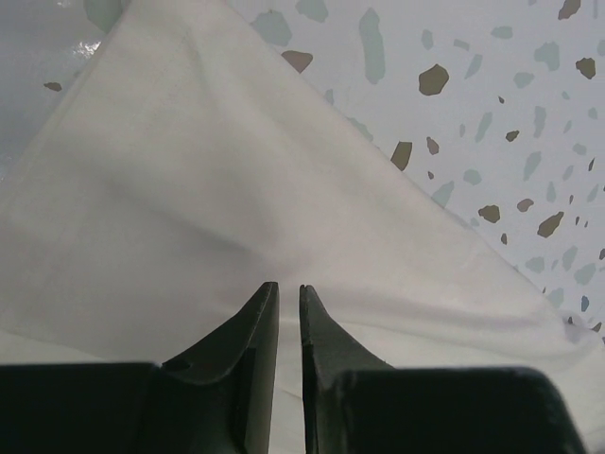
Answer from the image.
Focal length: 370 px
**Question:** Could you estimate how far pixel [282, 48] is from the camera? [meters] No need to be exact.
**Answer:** I'd estimate 0.16m.

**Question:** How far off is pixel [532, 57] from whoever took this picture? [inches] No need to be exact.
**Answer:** Close to 8in.

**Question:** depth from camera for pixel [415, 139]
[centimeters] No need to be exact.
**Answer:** Close to 19cm.

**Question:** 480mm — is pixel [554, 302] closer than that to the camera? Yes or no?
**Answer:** Yes.

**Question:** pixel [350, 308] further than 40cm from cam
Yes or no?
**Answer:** No.

